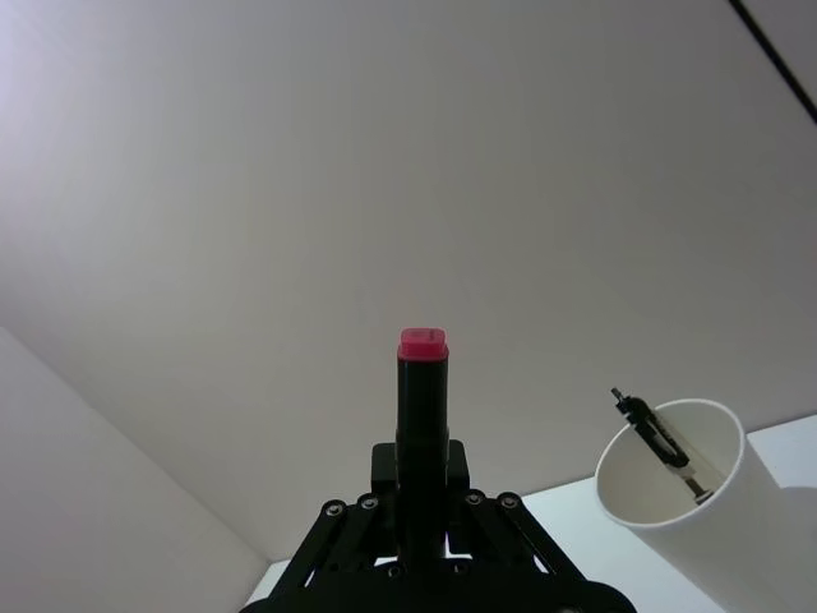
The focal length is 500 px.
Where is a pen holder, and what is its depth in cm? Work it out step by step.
Pixel: (738, 545)
Edge pixels: (662, 556), (777, 484)
Size in the image = sqrt((777 - 662)^2 + (556 - 484)^2) = 136 px
Physical size: about 6.8 cm
Depth = focal length * physical size / size in the image = 500 * 6.8 / 136 = 25.0 cm
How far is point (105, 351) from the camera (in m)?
0.70
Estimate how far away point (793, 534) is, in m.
0.26
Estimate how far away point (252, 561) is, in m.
0.87
